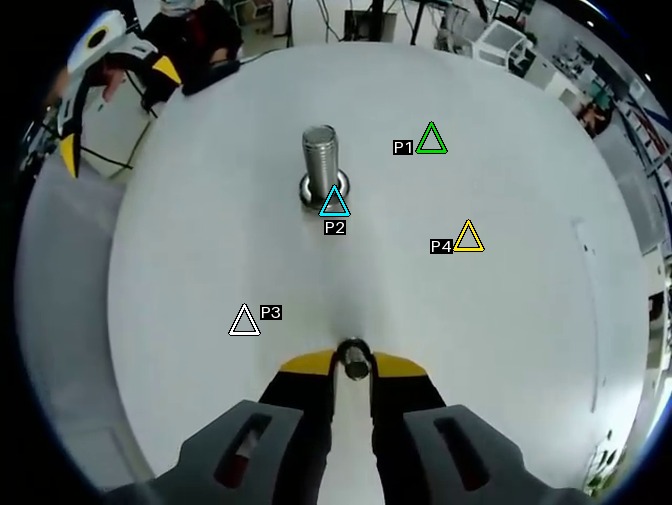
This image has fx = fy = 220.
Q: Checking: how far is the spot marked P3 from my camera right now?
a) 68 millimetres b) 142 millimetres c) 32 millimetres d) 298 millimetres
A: b)
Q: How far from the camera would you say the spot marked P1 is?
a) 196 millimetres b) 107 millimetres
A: a)
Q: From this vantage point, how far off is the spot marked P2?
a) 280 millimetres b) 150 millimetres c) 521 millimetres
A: b)
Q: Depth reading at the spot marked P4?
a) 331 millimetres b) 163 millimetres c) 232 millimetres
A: b)
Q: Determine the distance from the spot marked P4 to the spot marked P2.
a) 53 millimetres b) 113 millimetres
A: b)
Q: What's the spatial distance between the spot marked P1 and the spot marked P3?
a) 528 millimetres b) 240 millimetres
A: b)
